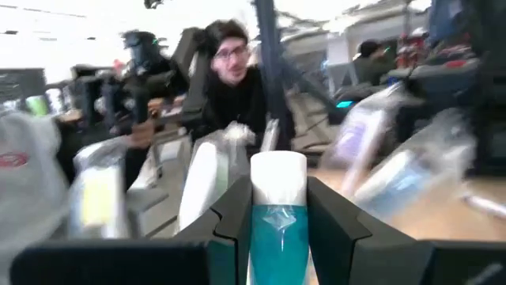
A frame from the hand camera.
### I need the 3D location of the white-capped teal tube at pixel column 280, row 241 in the camera's coordinate frame (x forward, y right, z down). What is it in cm?
[8.7, 0.9, 3.3]

